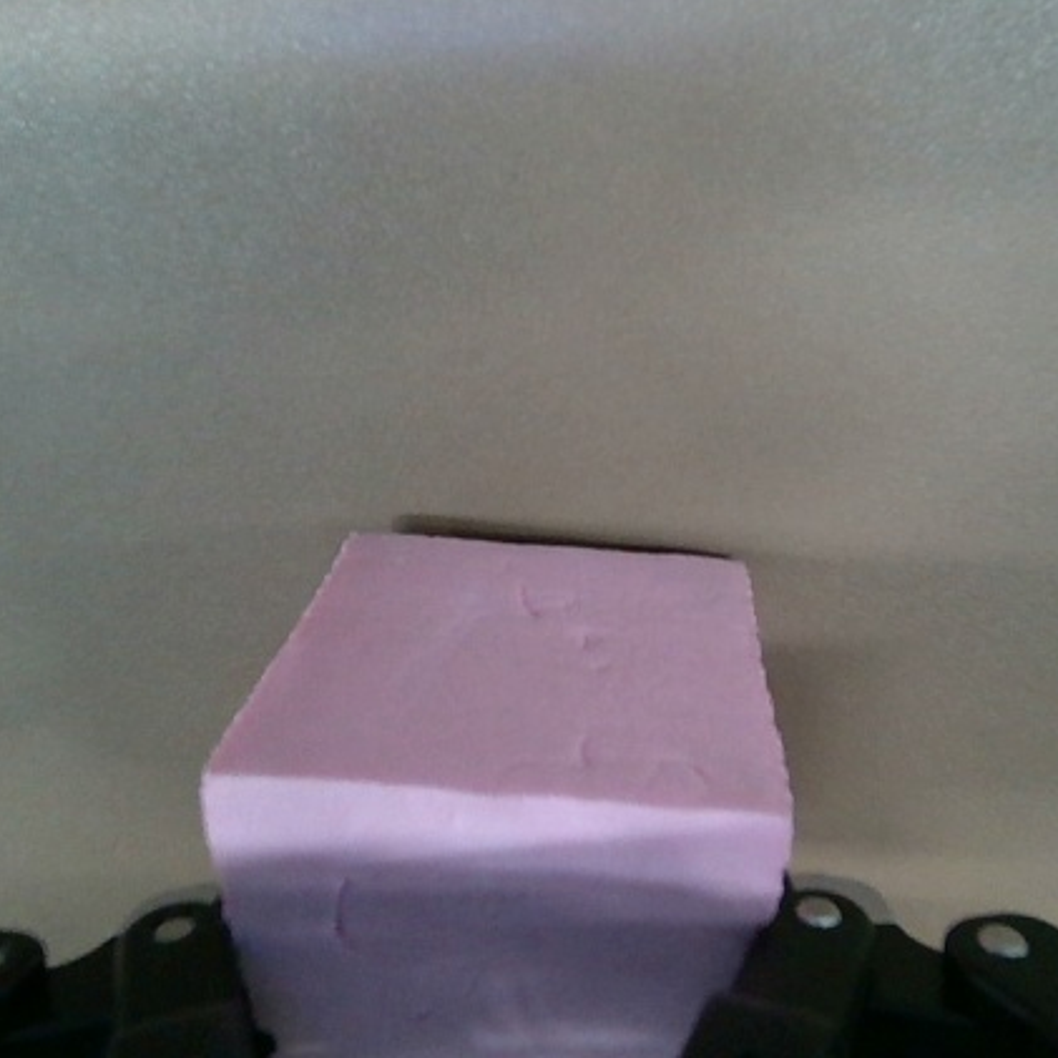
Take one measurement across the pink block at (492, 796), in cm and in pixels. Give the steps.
Real span ~ 5.9 cm
Edge pixels: (204, 796), (790, 796)
Span in pixels = 790 - 204 = 586 px
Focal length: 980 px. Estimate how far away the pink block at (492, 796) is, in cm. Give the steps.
Distance from the camera = focal length * real span / span in pixels = 980 * 5.9 / 586 = 9.9 cm
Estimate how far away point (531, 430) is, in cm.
15.3
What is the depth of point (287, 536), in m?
0.166
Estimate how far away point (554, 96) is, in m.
0.134
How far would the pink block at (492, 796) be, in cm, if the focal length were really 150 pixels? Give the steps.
Distance from the camera = focal length * real span / span in pixels = 150 * 5.9 / 586 = 1.5 cm
